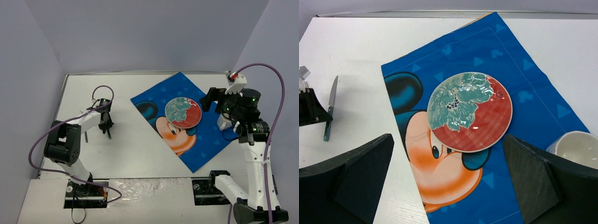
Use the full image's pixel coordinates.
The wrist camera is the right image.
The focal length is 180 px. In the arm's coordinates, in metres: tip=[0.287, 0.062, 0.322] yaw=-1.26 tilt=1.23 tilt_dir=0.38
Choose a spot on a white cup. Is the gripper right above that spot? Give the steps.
White cup: pixel (578, 148)
Going straight down, the gripper lands at: (475, 166)
Offset right in the picture: about 0.198 m
Offset up in the picture: about 0.022 m
Picture right, in the arm's axes = (cos(yaw), sin(yaw)) = (cos(-1.26), sin(-1.26)) = (0.306, -0.952)
Picture up, in the arm's axes = (-sin(yaw), cos(yaw)) = (0.952, 0.306)
Move = offset right * picture right + offset up * picture up = 0.198 * (0.306, -0.952) + 0.022 * (0.952, 0.306) = (0.082, -0.182) m
New position = tip + move = (0.287, 0.062) + (0.082, -0.182) = (0.369, -0.120) m
Distance to move = sqrt(0.082^2 + (-0.182)^2) = 0.200 m
Lined up (within 0.02 m)? 0.200 >= 0.02, so no
